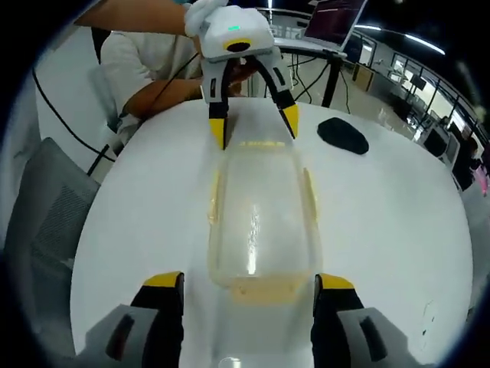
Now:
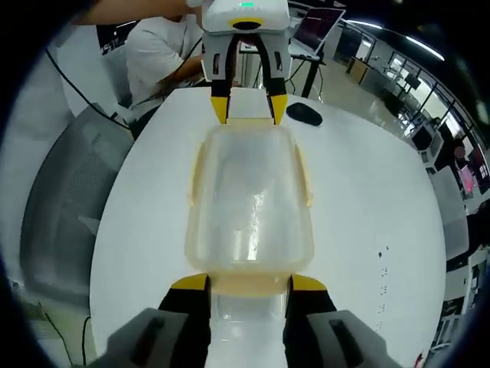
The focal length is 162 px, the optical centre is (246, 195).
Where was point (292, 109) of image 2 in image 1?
[325, 129]
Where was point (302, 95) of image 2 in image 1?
[323, 105]
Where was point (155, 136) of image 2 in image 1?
[118, 183]
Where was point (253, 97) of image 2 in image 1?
[264, 112]
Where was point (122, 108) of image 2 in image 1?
[109, 132]
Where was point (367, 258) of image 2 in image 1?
out of view
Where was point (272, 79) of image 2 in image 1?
moved
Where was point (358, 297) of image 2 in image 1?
out of view
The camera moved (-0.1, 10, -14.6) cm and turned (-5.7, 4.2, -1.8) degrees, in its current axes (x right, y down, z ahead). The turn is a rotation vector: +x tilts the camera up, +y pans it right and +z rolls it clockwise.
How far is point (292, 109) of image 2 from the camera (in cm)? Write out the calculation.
Match in image 1: (325, 129)
Lens distortion: too large to triangulate
Depth ≈ 38.3 cm
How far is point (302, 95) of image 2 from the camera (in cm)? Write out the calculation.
Match in image 1: (323, 105)
Lens distortion: too large to triangulate
Depth ≈ 66.7 cm
